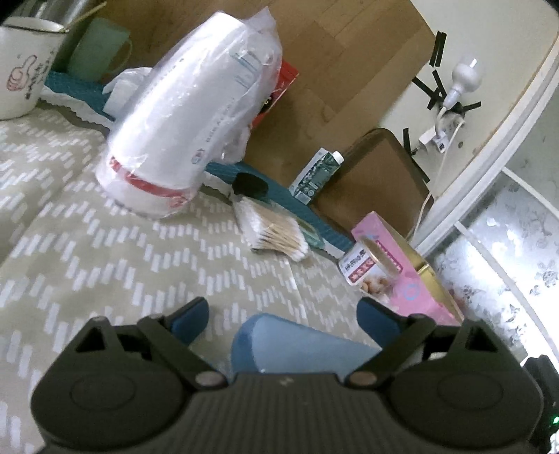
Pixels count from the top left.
Please report how much more distance separates the camera from the spot at pixel <286, 244> than from the spot at pixel <166, 266>. Give it in cm. Just the number.
10.6
In terms of distance from the camera, does the spot at pixel <461, 175> exceed the spot at pixel <356, 108>? Write 1 for yes and 0 for no.
1
Estimate the distance from the camera to the spot at pixel <95, 273>. Give it in cm. Just the number.
10.9
Estimate the distance from the camera to the spot at pixel <121, 62>. Give it in cm. Just the number.
29.2
Tell me how far into the scene the spot at pixel <166, 125> sits, measured from the camera. Give it in cm. Just the number.
14.0
how far the spot at pixel <461, 175> from the spot at pixel <95, 273>
Give it in cm. Just the number.
93.5
